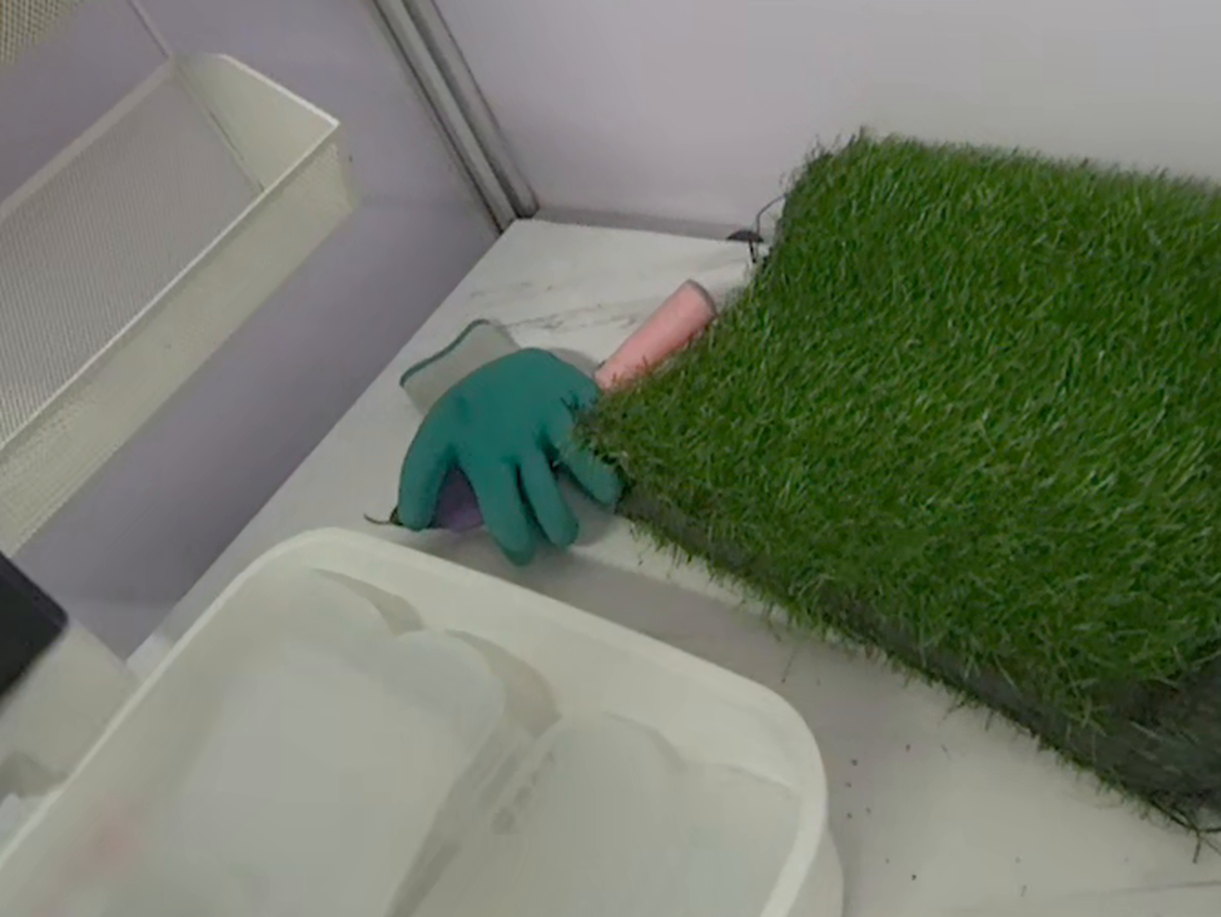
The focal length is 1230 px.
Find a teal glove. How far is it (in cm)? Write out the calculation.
Location: (503, 431)
Edges: (492, 537), (553, 355)
Size in pixels = √((553 − 492)² + (537 − 355)²) = 192 px
Physical size ≈ 11.2 cm
Depth = focal length × physical size ÷ size in pixels = 1230 × 11.2 ÷ 192 = 71.8 cm
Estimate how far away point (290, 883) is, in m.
0.312
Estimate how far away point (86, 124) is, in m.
0.713
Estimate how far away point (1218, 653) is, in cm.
43.2
